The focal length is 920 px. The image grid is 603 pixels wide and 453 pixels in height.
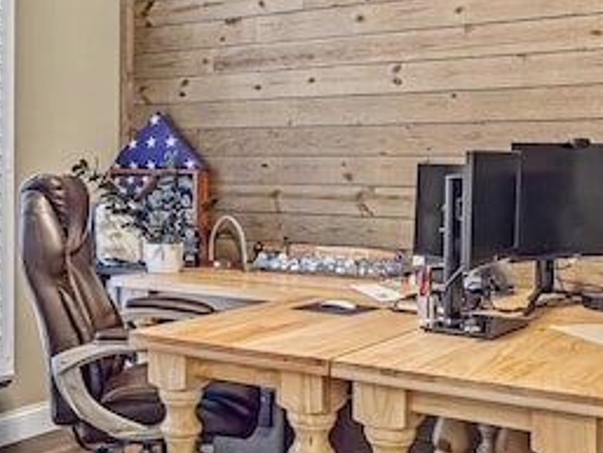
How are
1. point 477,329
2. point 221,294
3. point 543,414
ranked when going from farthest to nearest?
point 221,294 → point 477,329 → point 543,414

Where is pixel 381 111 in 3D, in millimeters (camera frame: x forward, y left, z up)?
(3955, -340, 499)

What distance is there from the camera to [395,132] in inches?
155

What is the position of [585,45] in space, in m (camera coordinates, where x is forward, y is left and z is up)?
(3.48, -1.06, 0.68)

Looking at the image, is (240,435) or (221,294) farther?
(221,294)

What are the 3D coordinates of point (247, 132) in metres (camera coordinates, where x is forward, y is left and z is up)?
(4.34, 0.26, 0.45)

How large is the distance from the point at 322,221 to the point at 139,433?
63.3 inches

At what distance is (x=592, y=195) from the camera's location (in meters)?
3.21

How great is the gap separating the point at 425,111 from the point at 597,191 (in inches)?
34.2

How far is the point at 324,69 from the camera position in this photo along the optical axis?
13.4 ft

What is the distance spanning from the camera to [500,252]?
2.86 m

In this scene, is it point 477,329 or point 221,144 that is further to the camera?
point 221,144

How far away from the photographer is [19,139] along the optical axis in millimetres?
4096

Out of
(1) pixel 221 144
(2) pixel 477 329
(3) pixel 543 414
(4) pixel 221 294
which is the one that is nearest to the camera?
(3) pixel 543 414

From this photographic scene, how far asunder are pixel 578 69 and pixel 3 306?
102 inches

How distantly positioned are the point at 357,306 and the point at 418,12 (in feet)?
4.61

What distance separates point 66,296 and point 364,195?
4.96ft

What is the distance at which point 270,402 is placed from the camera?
3503 millimetres

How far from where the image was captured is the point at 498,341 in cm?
253

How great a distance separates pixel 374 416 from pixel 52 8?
2.81 m

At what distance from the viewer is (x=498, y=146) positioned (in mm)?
3664

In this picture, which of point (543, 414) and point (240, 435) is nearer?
point (543, 414)

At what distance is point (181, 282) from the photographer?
12.5 ft
